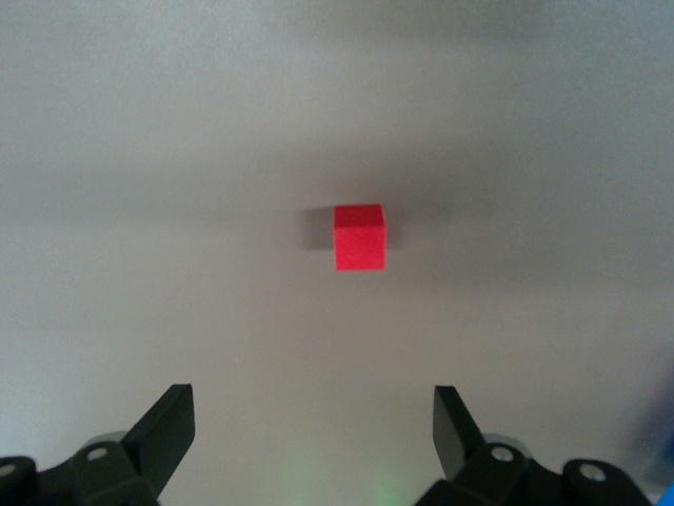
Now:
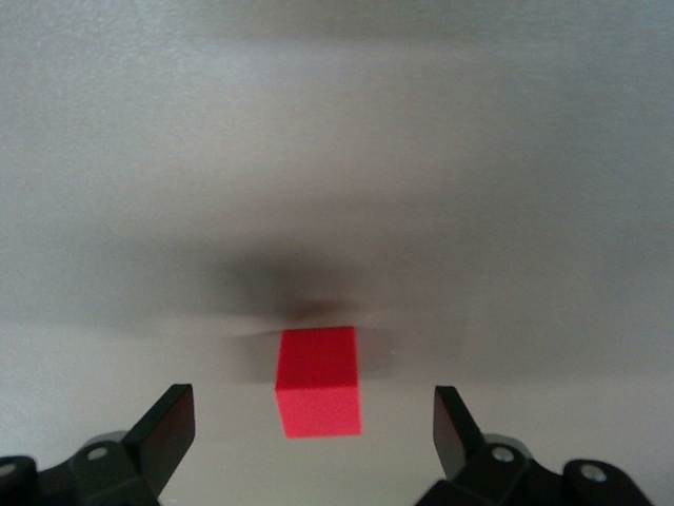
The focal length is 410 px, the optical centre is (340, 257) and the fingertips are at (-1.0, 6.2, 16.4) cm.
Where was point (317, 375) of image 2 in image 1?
[359, 223]
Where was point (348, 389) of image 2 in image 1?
[379, 229]
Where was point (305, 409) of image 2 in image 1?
[351, 244]
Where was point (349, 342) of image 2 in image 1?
[378, 211]
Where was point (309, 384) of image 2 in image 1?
[354, 224]
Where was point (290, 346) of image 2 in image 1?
[339, 212]
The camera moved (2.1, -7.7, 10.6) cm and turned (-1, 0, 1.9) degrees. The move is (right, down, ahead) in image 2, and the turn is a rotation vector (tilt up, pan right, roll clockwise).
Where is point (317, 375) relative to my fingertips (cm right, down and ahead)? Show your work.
Same point in image 1: (359, 223)
Lens distortion: small
With the camera's turn undone = (359, 223) rotated by (1, 0, -1.9) degrees = (358, 215)
Disparity in y = 215 − 375 = -160 px
Pixels from centre = 215 − 257 = -42 px
Depth = (focal length × move down − pixels from centre × move ahead) / disparity = (410 × (-7.7) − (-42) × 10.6) / (-160) = (-3157 − (-445.2)) / (-160) = -2711.8 / (-160) = 16.9 cm
Right of the camera = (x − centre x) × depth / focal length = (317 − 340) × 16.9 / 410 = -0.9 cm
Down from the camera = (y − centre y) × depth / focal length = (375 − 257) × 16.9 / 410 = 4.9 cm
Offset = (right, down, depth) − fingertips = (-0.9, 4.9, 16.9) − (-1.0, 6.2, 16.4) = (0.1, -1.3, 0.5) cm
Would closing now pinch that exact spot? maybe
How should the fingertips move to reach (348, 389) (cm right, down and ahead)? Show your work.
Same point in image 1: (379, 229)
Lens distortion: small
With the camera's turn undone = (379, 229) rotated by (1, 0, -1.9) degrees = (378, 221)
Disparity in y = 221 − 389 = -168 px
Pixels from centre = 221 − 257 = -36 px
Depth = (focal length × move down − pixels from centre × move ahead) / disparity = (410 × (-7.7) − (-36) × 10.6) / (-168) = (-3157 − (-381.6)) / (-168) = -2775.4 / (-168) = 16.5 cm
Right of the camera = (x − centre x) × depth / focal length = (348 − 340) × 16.5 / 410 = 0.3 cm
Down from the camera = (y − centre y) × depth / focal length = (389 − 257) × 16.5 / 410 = 5.3 cm
Offset = (right, down, depth) − fingertips = (0.3, 5.3, 16.5) − (-1.0, 6.2, 16.4) = (1.3, -0.9, 0.1) cm
Would closing now pinch that exact spot? yes
